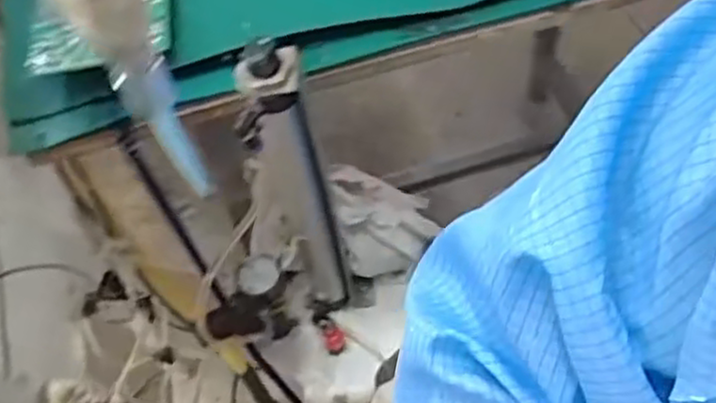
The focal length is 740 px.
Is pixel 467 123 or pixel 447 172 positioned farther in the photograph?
pixel 467 123

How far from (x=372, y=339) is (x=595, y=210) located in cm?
49.6

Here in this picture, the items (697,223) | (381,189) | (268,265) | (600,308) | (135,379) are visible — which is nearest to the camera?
(697,223)

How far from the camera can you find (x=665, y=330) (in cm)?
23.7

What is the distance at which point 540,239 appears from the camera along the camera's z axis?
0.245 meters

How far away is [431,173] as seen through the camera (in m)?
1.215

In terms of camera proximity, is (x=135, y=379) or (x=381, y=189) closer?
(x=381, y=189)

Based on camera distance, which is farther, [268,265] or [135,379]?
[135,379]

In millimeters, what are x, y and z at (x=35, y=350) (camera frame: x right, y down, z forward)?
(-524, 243, 1216)

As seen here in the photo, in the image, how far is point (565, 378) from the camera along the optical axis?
265 mm

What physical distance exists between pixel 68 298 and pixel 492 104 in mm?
847

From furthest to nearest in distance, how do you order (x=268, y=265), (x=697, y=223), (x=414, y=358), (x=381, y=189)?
(x=381, y=189), (x=268, y=265), (x=414, y=358), (x=697, y=223)

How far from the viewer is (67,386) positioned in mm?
600

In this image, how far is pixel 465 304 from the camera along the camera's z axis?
13.28 inches

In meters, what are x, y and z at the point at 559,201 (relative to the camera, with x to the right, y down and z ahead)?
(0.067, 0.000, 0.245)

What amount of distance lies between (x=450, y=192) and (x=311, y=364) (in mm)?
669

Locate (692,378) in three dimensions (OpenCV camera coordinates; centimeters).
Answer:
(10.0, 5.3, 22.0)

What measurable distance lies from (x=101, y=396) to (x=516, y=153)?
812 millimetres

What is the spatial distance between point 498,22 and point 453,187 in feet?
2.545

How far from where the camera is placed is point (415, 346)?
1.061 feet

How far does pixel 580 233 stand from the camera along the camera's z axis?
240mm

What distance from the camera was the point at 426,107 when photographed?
141.4cm

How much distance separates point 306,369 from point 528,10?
0.380 meters
